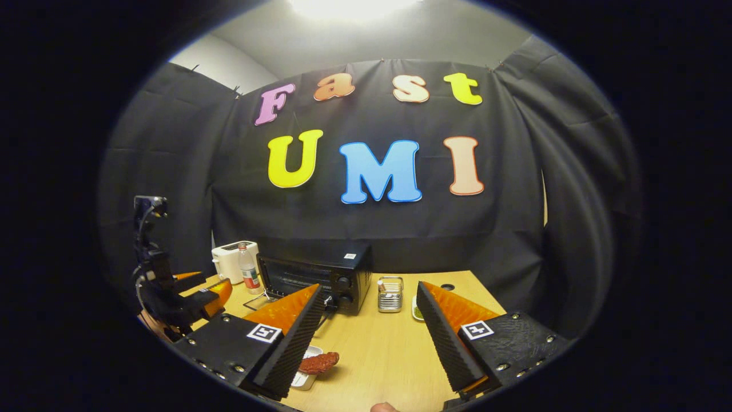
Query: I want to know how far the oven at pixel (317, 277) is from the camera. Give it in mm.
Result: Its depth is about 567 mm.
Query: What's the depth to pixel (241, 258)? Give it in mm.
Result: That's 507 mm.
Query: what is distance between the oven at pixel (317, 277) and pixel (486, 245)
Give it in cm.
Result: It comes to 70.1 cm.
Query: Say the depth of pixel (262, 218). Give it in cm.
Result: That's 86.3 cm.
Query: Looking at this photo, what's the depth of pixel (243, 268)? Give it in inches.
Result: Maybe 19.9 in.
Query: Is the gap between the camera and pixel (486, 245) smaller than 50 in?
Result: yes
